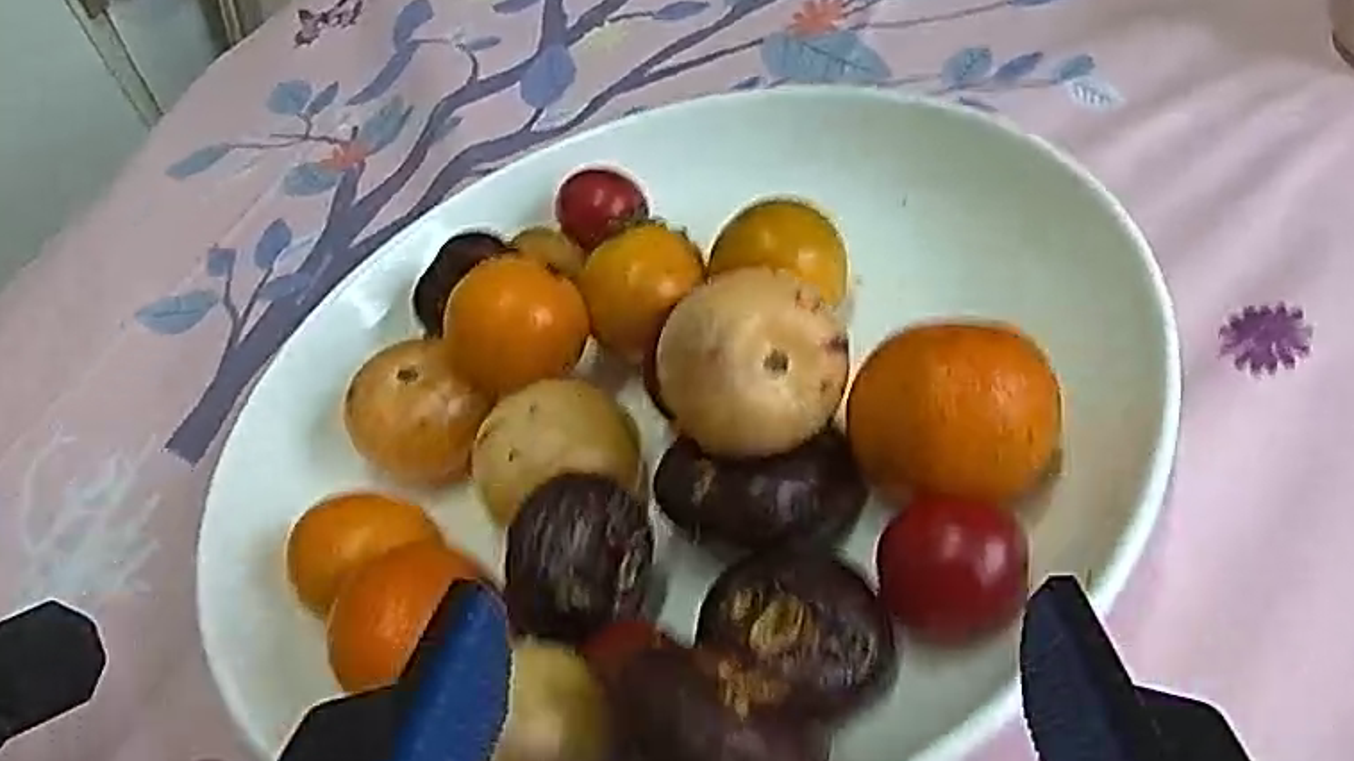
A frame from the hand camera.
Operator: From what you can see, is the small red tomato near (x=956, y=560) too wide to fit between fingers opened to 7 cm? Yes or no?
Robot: no
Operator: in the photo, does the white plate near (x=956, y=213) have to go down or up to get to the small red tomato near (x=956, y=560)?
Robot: down
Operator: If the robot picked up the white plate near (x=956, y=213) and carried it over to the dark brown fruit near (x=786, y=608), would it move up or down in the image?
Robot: down
